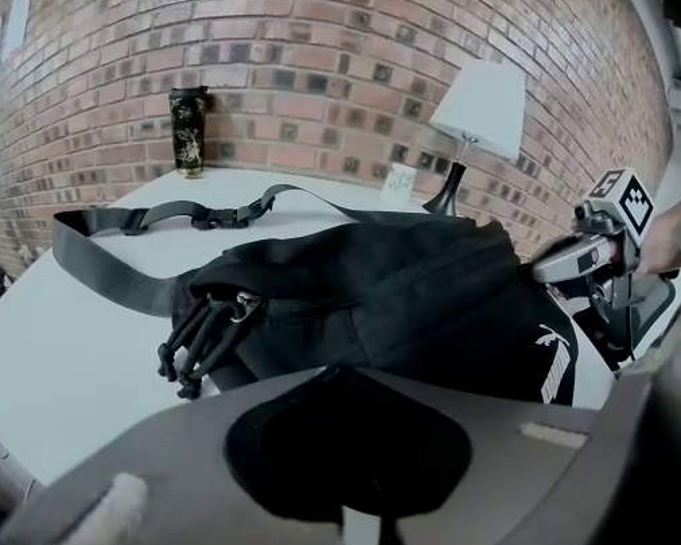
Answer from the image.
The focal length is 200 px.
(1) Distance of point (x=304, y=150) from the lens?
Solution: about 18.0 inches
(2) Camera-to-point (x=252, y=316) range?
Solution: about 3.8 inches
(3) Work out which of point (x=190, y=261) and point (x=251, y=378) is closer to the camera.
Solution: point (x=251, y=378)
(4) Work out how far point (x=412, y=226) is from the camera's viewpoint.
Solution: about 7.0 inches
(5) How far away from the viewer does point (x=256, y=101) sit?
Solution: about 14.4 inches
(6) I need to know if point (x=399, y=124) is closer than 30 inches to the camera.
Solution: yes
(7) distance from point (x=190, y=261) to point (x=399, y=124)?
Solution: about 21.2 inches
